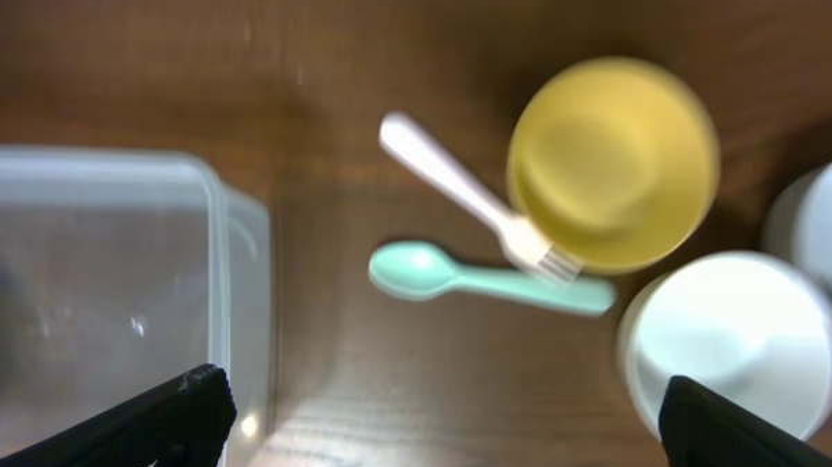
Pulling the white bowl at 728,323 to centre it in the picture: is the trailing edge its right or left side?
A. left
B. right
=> B. right
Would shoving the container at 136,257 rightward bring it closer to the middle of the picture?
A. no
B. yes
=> B. yes
